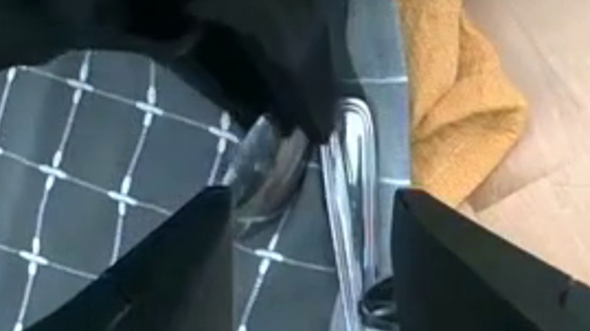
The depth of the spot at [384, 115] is 0.245 metres.
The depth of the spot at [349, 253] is 0.252 metres.
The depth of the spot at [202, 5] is 0.182 metres.
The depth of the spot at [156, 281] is 0.072 metres.
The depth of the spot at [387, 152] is 0.248 metres.
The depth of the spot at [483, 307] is 0.078 metres.
